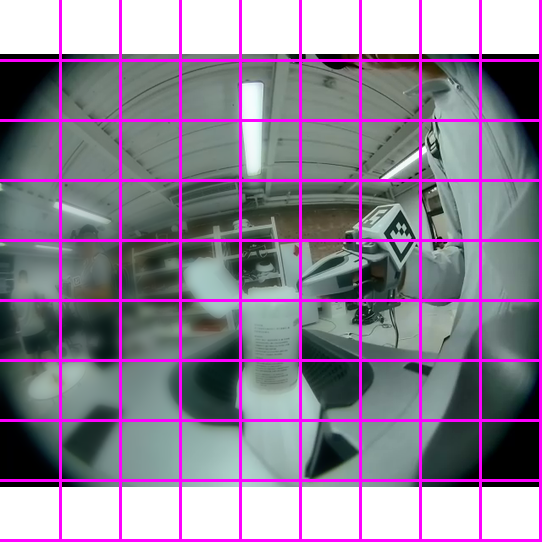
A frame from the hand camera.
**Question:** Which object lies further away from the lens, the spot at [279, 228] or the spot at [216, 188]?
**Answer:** spot at [279, 228]

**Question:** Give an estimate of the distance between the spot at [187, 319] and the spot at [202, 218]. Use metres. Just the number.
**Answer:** 2.33

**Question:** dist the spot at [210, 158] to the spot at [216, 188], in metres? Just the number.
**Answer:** 0.56

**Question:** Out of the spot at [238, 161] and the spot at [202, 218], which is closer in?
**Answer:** spot at [238, 161]

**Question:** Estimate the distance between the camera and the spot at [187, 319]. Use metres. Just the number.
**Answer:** 2.22

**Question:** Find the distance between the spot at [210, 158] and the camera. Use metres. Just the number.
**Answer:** 1.57

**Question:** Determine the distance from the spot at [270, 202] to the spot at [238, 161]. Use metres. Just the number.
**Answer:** 1.10

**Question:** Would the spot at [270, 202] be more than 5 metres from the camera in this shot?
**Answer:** No

